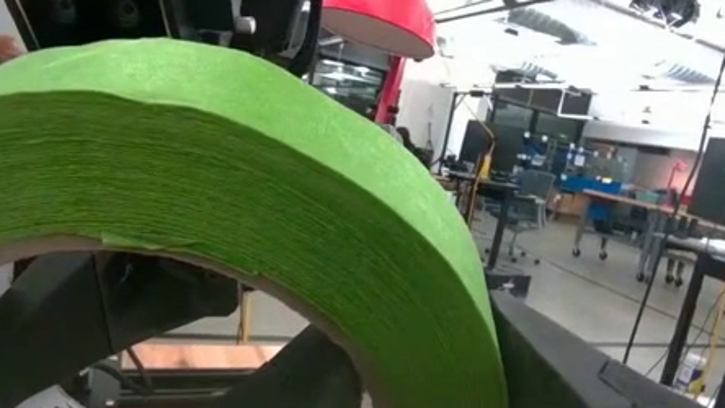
nearest to cam (the spot at <198, 124>|the spot at <614, 22>) = The spot at <198, 124>.
measured distance the spot at <614, 22> to the spot at <689, 141> = 134.1cm.
depth to the spot at <698, 7> = 435.4cm.
the spot at <689, 141> distance from viewpoint = 491.4cm.
range to the spot at <289, 227> = 7.0cm.
depth at the spot at <30, 212> = 6.8cm.
